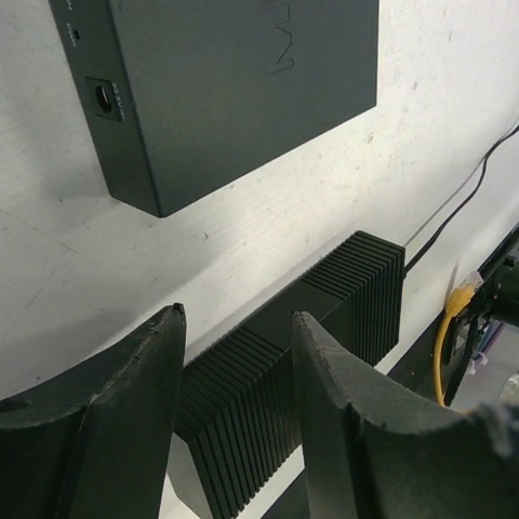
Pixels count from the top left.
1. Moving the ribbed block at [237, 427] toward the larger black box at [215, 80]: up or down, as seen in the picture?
Up
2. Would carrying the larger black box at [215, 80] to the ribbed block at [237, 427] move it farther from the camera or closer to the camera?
Farther
